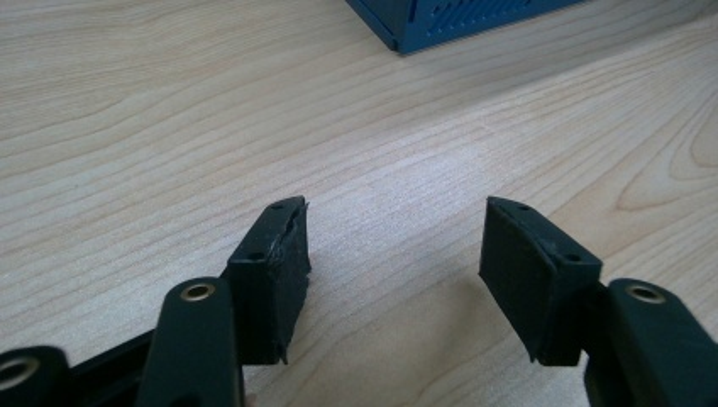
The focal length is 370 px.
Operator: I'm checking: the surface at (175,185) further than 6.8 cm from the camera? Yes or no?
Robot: yes
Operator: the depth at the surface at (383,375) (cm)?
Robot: 9.7 cm
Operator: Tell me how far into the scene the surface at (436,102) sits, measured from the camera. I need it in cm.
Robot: 15.3 cm
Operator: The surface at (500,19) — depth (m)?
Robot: 0.181 m
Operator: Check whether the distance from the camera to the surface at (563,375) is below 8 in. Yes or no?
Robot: yes
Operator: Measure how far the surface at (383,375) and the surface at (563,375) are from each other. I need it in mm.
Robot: 49 mm
